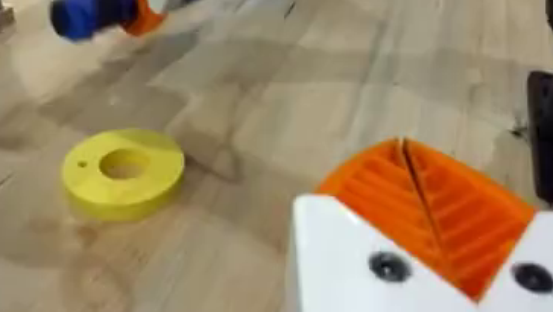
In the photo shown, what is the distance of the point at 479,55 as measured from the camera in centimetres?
61.7

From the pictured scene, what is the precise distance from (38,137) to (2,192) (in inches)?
2.63

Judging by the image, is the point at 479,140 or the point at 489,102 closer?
the point at 479,140

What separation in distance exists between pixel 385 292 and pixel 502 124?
1.480 ft

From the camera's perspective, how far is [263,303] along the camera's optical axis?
13.51 inches

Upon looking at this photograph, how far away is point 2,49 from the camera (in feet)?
1.864

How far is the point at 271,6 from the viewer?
690 mm

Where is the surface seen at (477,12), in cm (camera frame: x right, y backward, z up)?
(26.1, -71.3, 18.5)

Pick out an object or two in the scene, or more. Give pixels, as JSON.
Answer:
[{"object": "yellow ring", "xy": [123, 172]}]

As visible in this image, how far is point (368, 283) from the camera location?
10.9cm

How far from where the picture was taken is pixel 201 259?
0.367 metres

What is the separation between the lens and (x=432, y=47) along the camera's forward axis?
0.627 meters

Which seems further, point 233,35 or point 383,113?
point 233,35

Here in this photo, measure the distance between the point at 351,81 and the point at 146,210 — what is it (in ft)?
0.864

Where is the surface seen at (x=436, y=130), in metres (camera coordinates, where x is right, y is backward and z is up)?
(0.144, -0.500, 0.024)

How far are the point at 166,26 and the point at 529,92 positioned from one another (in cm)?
39.6

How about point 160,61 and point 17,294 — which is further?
point 160,61

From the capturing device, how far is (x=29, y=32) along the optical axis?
0.599 metres
